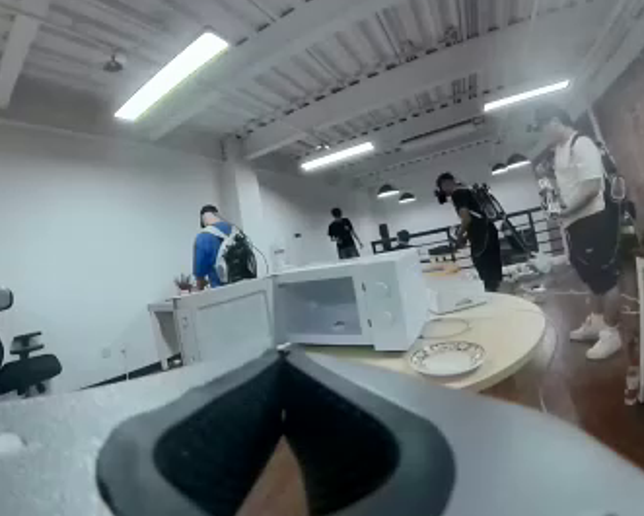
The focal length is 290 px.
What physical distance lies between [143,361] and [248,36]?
3316 mm

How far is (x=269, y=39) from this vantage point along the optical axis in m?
1.94

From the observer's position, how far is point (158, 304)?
2.77 m

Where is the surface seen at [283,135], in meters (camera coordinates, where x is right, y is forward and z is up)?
(-0.516, 3.802, 1.687)

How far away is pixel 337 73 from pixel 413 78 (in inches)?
34.26

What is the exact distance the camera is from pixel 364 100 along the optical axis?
3.23 metres

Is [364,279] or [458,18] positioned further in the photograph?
[458,18]

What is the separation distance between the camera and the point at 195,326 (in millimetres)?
717

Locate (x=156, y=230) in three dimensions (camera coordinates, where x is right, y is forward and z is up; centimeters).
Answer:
(-186.0, 300.0, 27.1)

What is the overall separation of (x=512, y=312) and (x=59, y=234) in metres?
3.25

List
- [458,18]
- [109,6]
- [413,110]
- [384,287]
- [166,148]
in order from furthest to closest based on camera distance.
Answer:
[413,110] > [166,148] > [458,18] > [109,6] > [384,287]

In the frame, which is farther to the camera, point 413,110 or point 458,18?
point 413,110

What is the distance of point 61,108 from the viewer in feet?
6.46

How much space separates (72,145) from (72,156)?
125mm

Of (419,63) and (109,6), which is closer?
(109,6)

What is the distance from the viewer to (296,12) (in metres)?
1.80

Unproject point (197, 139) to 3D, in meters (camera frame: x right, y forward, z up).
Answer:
(-1.671, 3.531, 1.588)

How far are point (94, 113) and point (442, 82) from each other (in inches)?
150.83

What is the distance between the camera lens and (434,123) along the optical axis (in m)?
4.50

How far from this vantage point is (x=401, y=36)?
241.3cm

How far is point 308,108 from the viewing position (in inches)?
139.71

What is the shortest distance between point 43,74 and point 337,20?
2.59 m

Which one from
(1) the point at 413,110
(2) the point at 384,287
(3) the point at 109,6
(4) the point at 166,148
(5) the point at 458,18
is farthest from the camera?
(1) the point at 413,110
